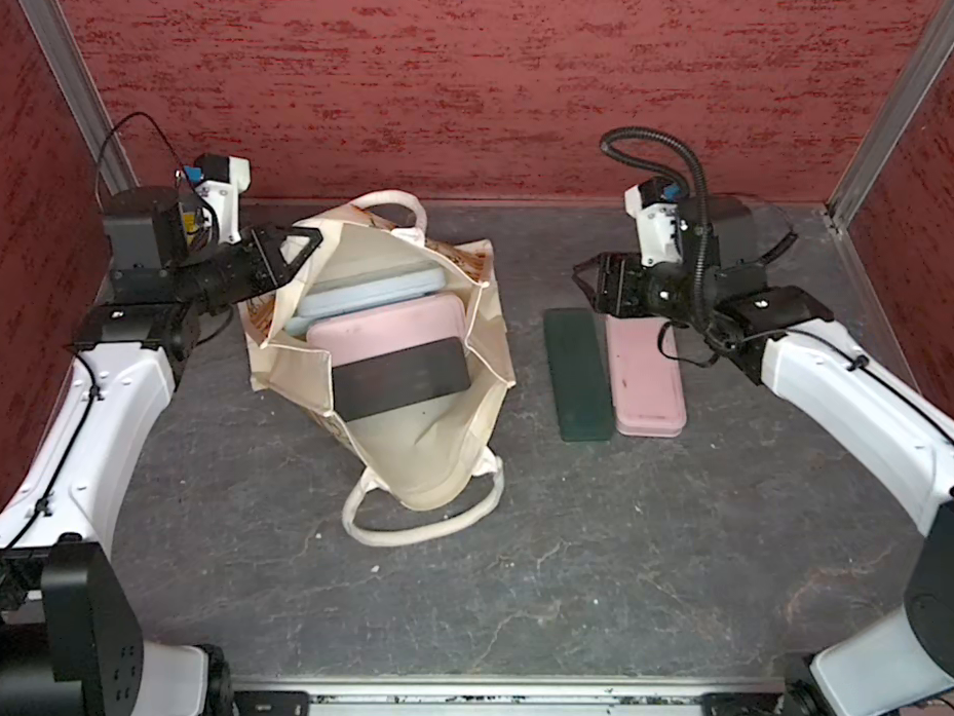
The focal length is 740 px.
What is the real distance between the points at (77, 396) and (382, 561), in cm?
45.8
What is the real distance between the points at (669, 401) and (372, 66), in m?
0.61
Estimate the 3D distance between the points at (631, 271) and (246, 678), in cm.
59.6
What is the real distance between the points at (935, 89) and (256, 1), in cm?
94.3
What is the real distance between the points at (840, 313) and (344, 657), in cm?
83.2
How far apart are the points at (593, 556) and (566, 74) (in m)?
0.65
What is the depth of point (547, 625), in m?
0.83
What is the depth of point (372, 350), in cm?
93.7
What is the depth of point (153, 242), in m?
0.61
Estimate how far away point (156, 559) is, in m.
0.87
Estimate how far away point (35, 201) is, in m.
0.99
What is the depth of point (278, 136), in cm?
116.4
